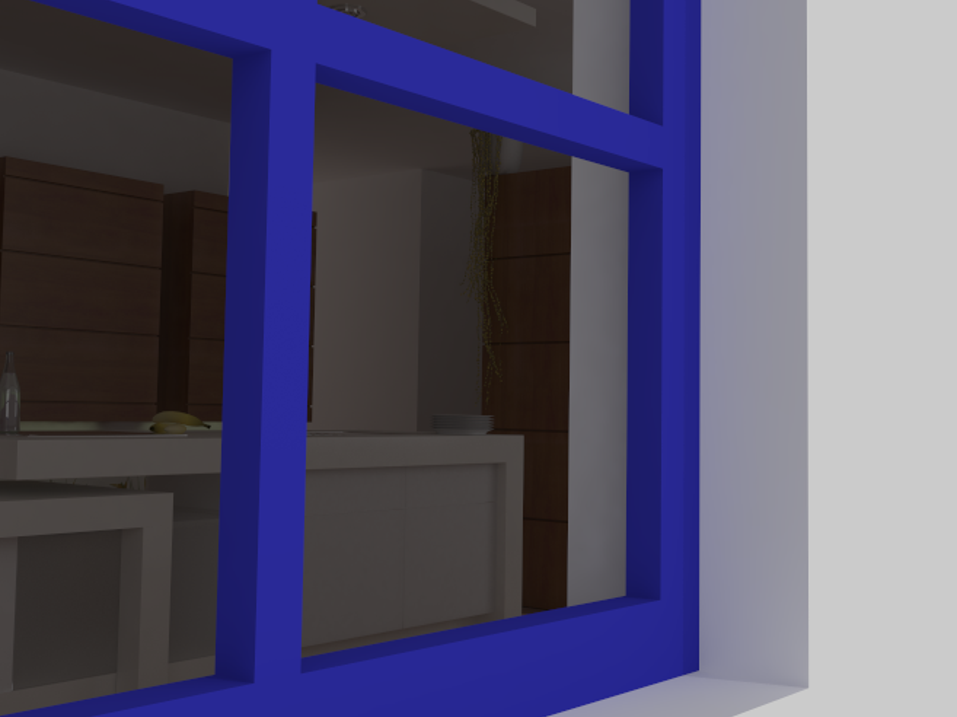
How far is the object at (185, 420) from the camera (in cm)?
412.1
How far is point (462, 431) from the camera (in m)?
4.818
